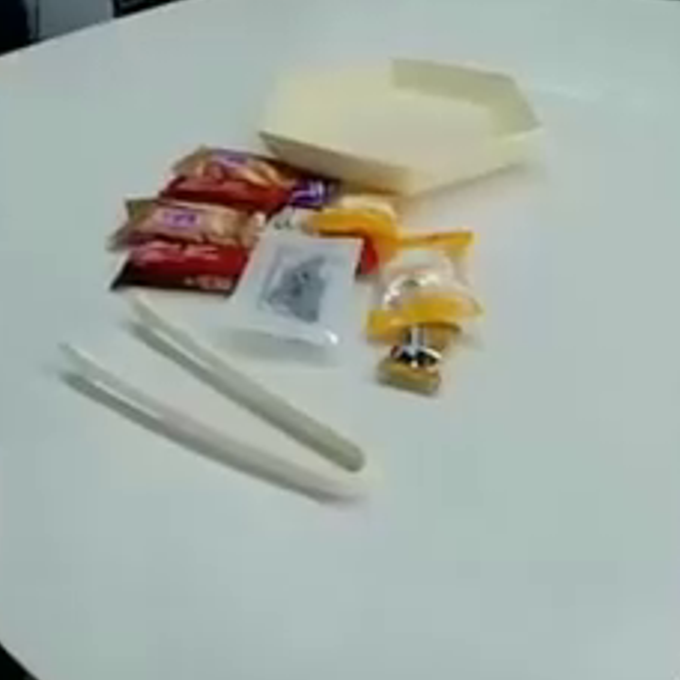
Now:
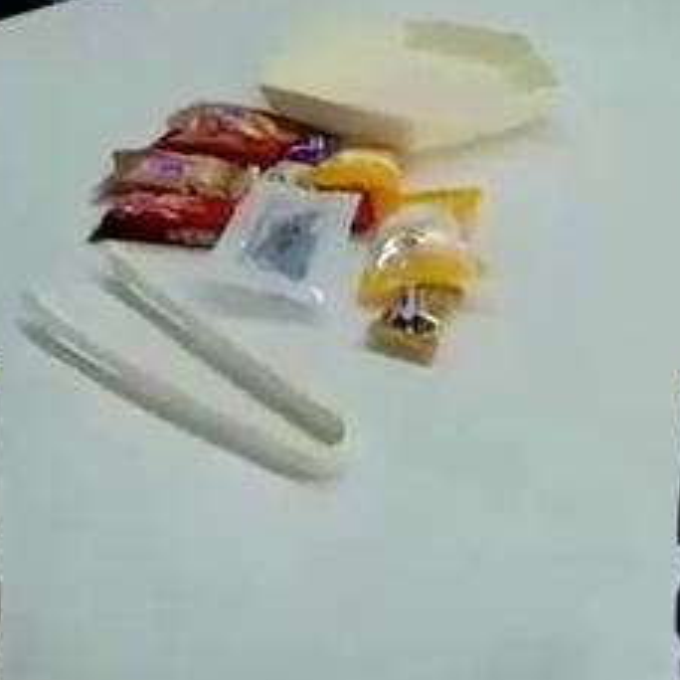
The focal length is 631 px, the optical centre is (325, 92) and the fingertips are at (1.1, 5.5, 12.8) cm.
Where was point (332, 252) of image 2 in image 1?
[340, 294]
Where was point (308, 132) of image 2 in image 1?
[307, 177]
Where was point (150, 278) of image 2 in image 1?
[174, 324]
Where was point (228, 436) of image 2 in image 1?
[257, 467]
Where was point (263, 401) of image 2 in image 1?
[287, 433]
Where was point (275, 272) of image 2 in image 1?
[291, 317]
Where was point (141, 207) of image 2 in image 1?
[159, 256]
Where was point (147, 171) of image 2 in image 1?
[161, 221]
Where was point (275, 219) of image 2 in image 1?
[285, 266]
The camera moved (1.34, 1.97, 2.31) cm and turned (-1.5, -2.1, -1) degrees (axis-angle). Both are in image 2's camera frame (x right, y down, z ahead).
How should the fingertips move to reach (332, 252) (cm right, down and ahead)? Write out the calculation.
In image 1: (340, 294)
Lens distortion: small
With the camera's turn undone = (340, 294) rotated by (1.5, 2.1, 1) degrees = (360, 277)
Parallax in x = 360 - 332 = 28 px
Pixels from centre = 360 - 325 = 35 px
Depth = (focal length × move right - pixels from centre × move ahead) / parallax = (631 × 1.34 - 35 × 2.31) / 28 = (845.54 - 80.85) / 28 = 764.69 / 28 = 27.3 cm
Right of the camera ≈ 0.3 cm
Down from the camera ≈ 7.1 cm
From the fingertips = (right, down, depth) - fingertips = (0.3, 7.1, 27.3) - (1.1, 5.5, 12.8) = (-0.8, 1.6, 14.5) cm
Would closing now pinch that exact spot? no
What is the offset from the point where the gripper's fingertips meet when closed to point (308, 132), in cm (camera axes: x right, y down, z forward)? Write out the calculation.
In image 1: (307, 177)
Lens distortion: small
With the camera's turn undone = (307, 177) rotated by (1.5, 2.1, 1) degrees = (329, 160)
Parallax in y = 160 - 132 = 28 px
Pixels from centre = 160 - 92 = 68 px
Depth = (focal length × move down - pixels from centre × move ahead) / parallax = (631 × 1.97 - 68 × 2.31) / 28 = (1243.07 - 157.08) / 28 = 1085.99 / 28 = 38.8 cm
Right of the camera = (x - centre x) × depth / focal length = (308 - 325) × 38.8 / 631 = -1.0 cm
Down from the camera = (y - centre y) × depth / focal length = (132 - 92) × 38.8 / 631 = 2.5 cm
From the fingertips = (right, down, depth) - fingertips = (-1.0, 2.5, 38.8) - (1.1, 5.5, 12.8) = (-2.1, -3.0, 26.0) cm
Would closing now pinch that exact spot? no
